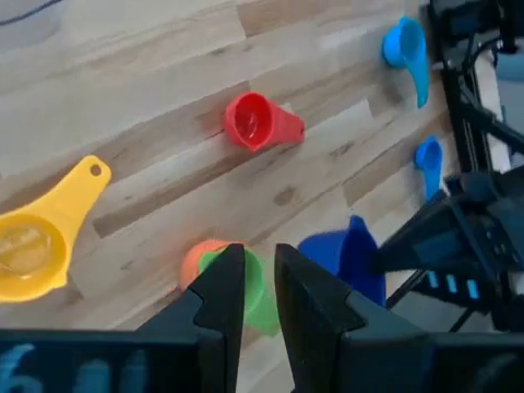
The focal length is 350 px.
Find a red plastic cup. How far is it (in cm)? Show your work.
Pixel: (262, 126)
Edges: (250, 149), (276, 104)
Apparent span = √((276 − 250)² + (149 − 104)²) = 52 px
Real span ≈ 6.1 cm
Distance = focal length × real span ÷ apparent span = 350 × 6.1 ÷ 52 = 41.1 cm
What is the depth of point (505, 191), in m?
0.219
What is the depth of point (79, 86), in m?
0.331
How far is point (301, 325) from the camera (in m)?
0.079
